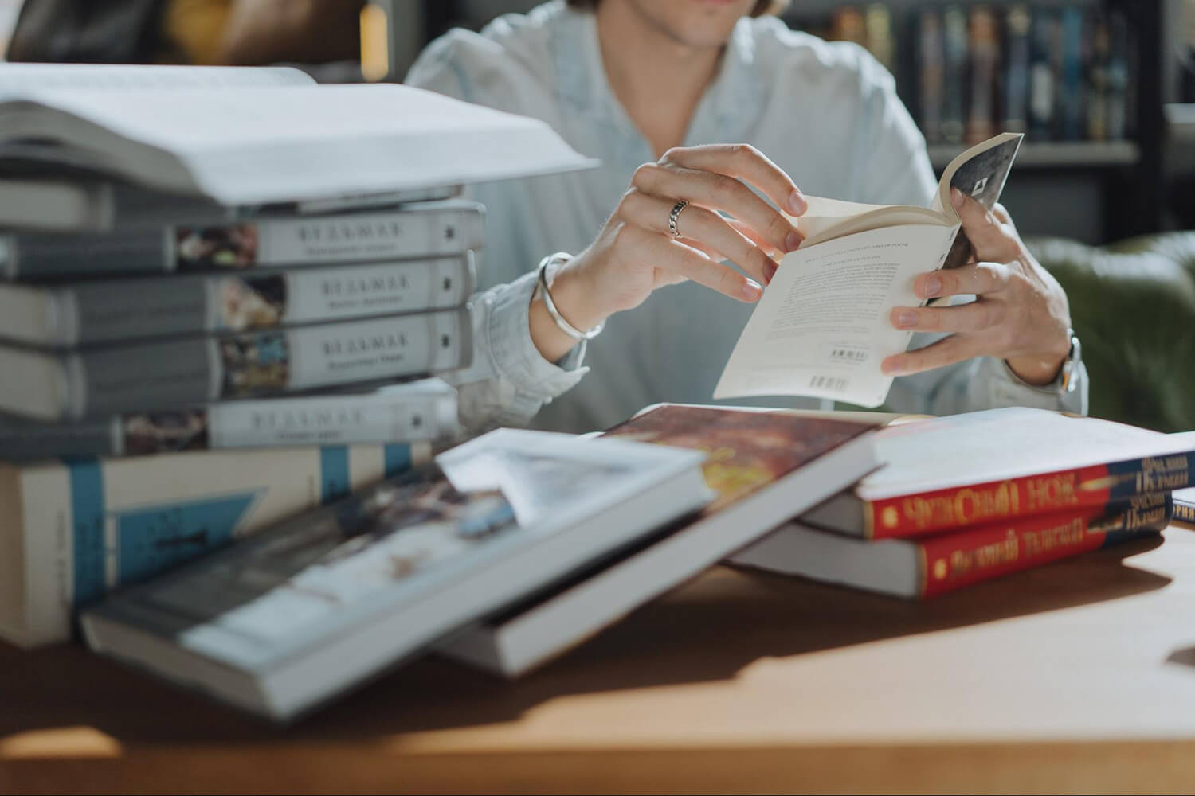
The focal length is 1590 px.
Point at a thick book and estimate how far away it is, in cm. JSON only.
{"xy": [393, 568], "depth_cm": 54.0}
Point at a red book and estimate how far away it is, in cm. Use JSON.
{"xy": [954, 550], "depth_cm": 61.8}
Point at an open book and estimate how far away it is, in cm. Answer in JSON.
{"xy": [857, 288], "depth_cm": 73.4}
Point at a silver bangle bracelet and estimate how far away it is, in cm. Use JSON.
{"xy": [552, 303], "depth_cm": 91.6}
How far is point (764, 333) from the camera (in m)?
0.767
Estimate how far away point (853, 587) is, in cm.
62.7
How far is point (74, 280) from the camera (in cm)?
57.5
